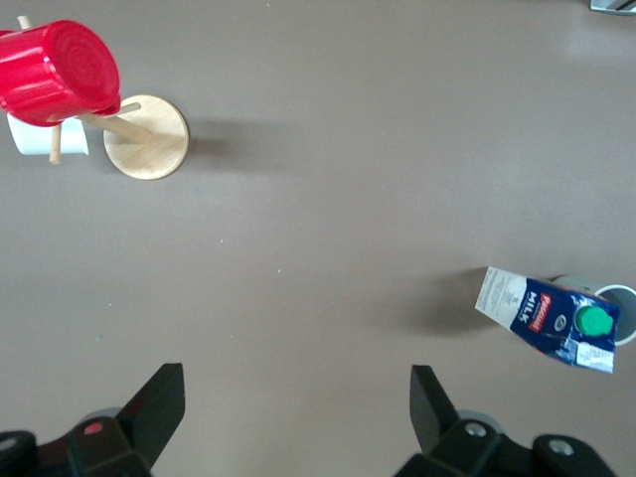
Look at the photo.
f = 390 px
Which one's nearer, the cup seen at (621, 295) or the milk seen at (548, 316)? the milk
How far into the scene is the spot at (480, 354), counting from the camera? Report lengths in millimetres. 616 millimetres
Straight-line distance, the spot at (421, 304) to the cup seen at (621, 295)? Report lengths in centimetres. 27.4 centimetres
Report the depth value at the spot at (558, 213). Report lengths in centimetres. 59.7 centimetres
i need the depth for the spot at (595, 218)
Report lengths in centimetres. 59.8 centimetres
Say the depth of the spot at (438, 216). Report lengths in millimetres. 596 millimetres
